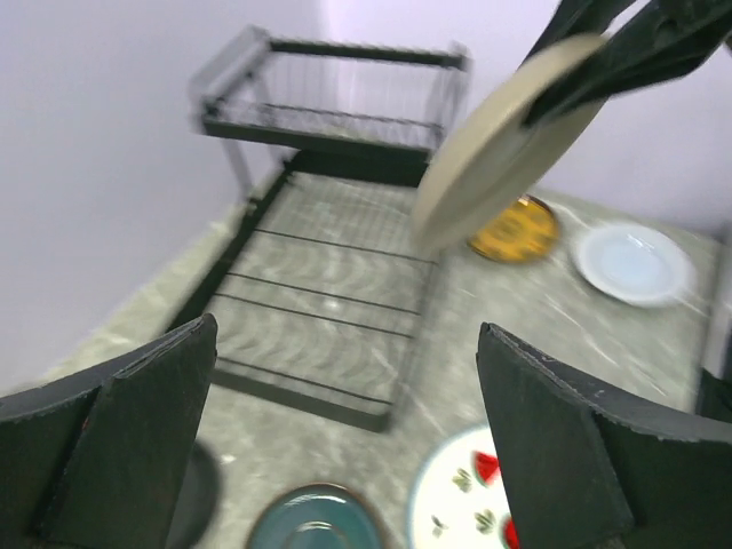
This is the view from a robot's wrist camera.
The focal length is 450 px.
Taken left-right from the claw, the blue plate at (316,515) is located 0.043 meters to the left.
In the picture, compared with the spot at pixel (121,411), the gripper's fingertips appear higher.
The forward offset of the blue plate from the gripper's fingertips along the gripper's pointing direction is 0.019 meters.
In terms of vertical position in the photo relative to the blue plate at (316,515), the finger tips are further up.
